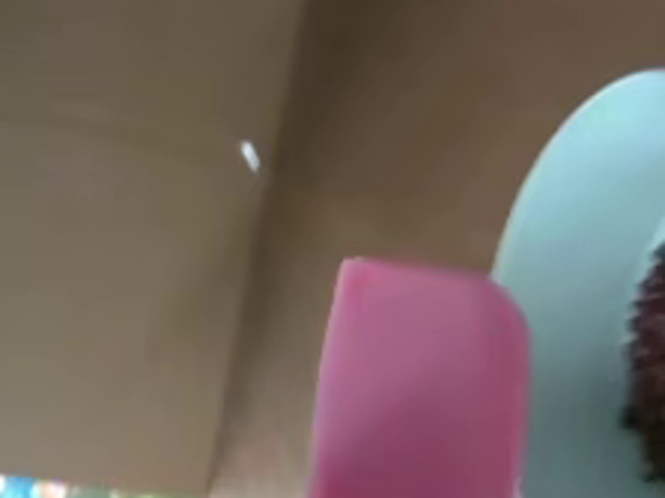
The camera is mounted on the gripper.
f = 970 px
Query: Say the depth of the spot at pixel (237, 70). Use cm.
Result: The spot at pixel (237, 70) sits about 101.5 centimetres away.
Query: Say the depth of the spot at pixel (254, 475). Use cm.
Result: The spot at pixel (254, 475) sits about 90.1 centimetres away.
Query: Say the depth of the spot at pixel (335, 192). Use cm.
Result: The spot at pixel (335, 192) sits about 79.9 centimetres away.
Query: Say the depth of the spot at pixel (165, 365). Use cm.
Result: The spot at pixel (165, 365) sits about 106.2 centimetres away.
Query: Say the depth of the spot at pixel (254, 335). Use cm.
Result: The spot at pixel (254, 335) sits about 99.5 centimetres away.
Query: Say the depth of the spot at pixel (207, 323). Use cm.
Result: The spot at pixel (207, 323) sits about 106.4 centimetres away.
